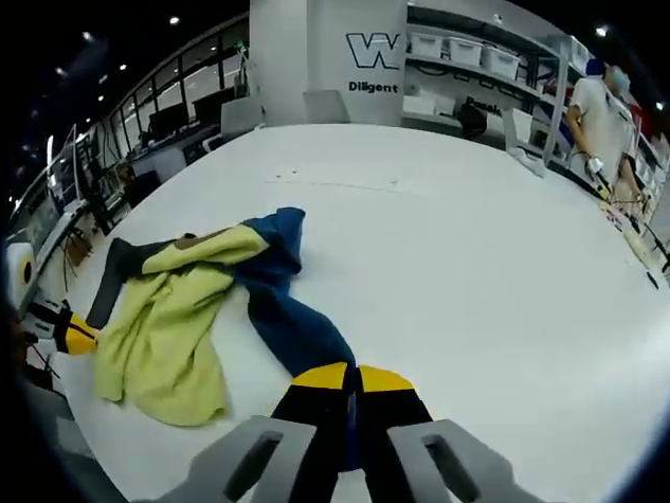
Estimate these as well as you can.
As far as I can tell, the navy sleeve at pixel (297, 326) is 0.14 m from the camera.
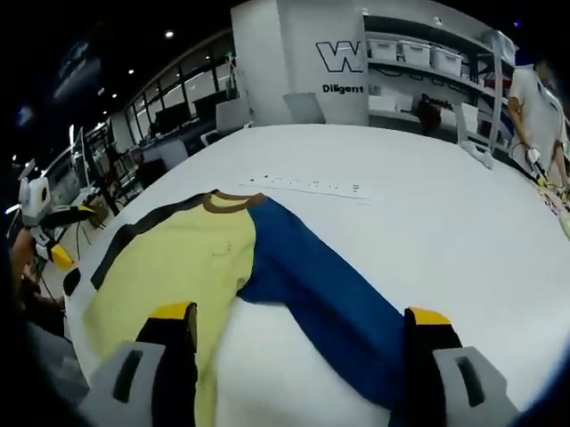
As far as I can tell, the blue sleeve at pixel (321, 294) is 0.18 m from the camera.
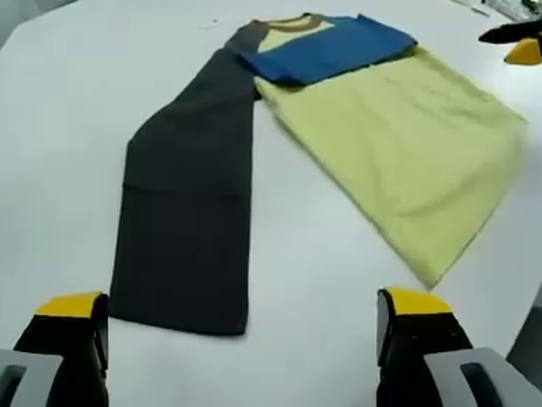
As far as I can tell, the white round table at pixel (48, 111) is 0.27 m from the camera.
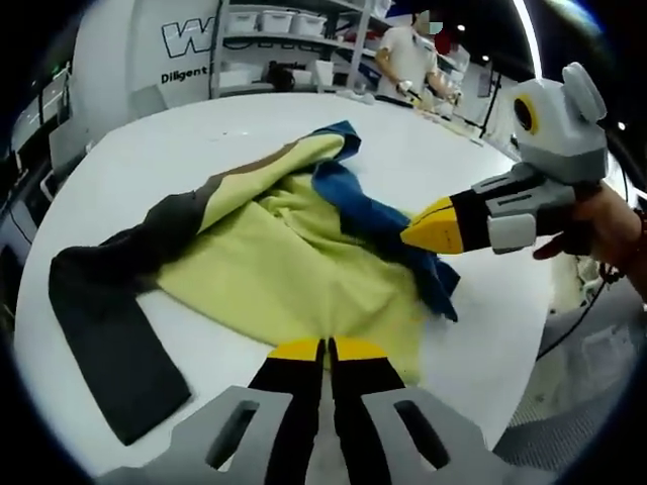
As far as I can tell, the blue panel at pixel (379, 222) is 0.18 m from the camera.
